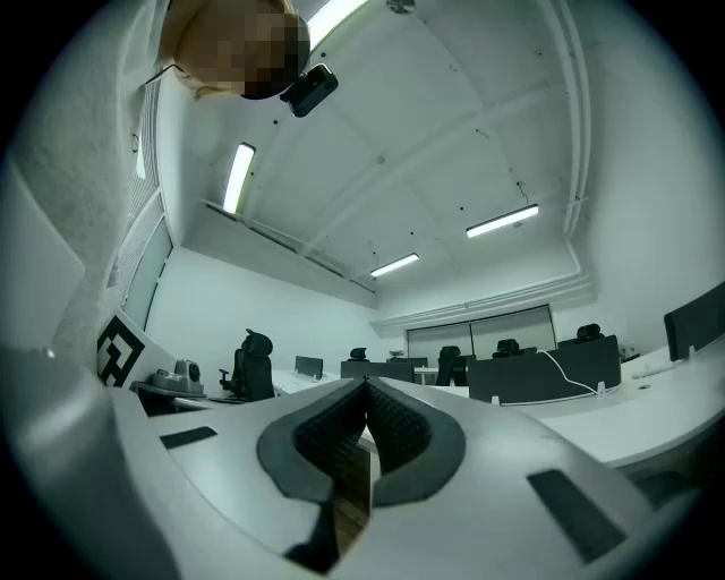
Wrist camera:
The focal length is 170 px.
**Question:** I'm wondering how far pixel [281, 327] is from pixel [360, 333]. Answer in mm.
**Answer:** Somewhere around 2096 mm.

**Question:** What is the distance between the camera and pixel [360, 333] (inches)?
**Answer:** Maybe 177.5 in.

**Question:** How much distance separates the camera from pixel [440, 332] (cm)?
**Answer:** It's 406.8 cm away.

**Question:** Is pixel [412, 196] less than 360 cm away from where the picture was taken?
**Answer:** Yes

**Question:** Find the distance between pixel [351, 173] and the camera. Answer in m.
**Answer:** 2.244 m.

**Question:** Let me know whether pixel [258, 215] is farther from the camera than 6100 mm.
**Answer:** No

